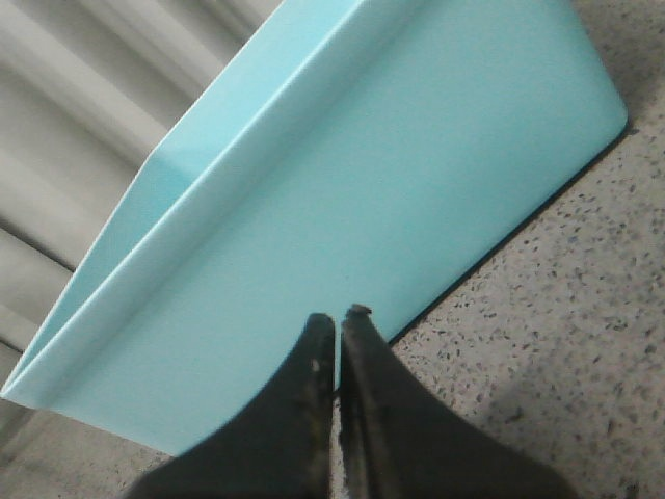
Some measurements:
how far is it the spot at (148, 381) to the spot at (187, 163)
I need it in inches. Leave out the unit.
11.2
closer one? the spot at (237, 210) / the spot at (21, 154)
spot at (237, 210)
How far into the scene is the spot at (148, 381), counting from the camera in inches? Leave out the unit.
7.4
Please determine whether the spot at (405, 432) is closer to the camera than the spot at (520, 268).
yes
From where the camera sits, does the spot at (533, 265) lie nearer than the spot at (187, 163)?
yes
